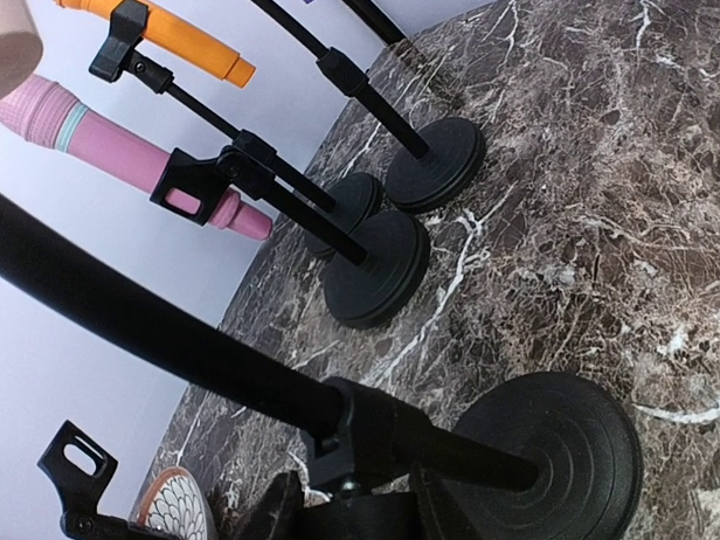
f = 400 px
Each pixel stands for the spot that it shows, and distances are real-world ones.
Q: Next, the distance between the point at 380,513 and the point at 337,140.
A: about 56.6 centimetres
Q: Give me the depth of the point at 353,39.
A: about 67.4 centimetres
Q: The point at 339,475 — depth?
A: about 7.8 centimetres
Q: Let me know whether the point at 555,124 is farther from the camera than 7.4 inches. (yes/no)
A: yes
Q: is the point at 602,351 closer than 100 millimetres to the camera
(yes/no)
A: no
